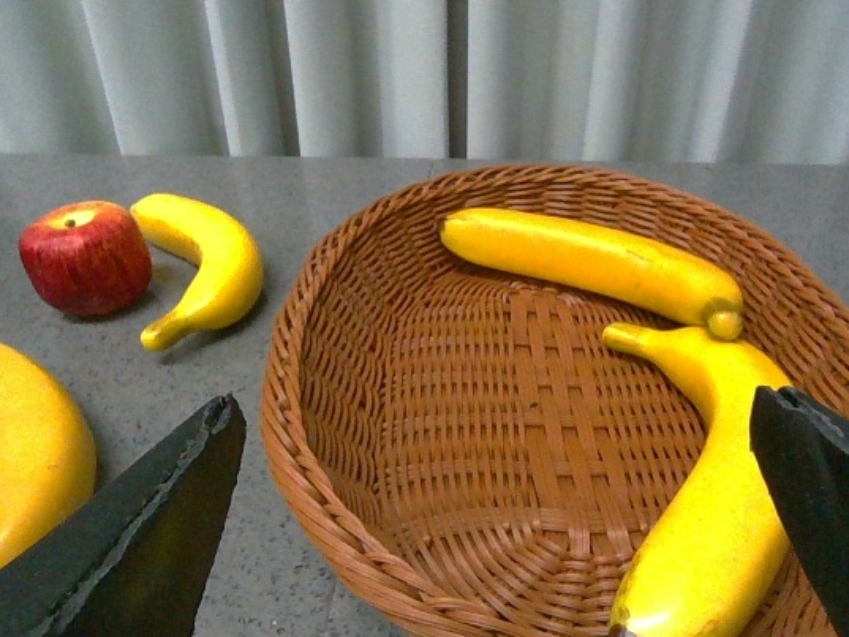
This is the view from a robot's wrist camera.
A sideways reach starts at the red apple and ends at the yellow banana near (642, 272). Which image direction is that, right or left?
right
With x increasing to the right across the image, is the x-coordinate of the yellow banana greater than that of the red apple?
yes
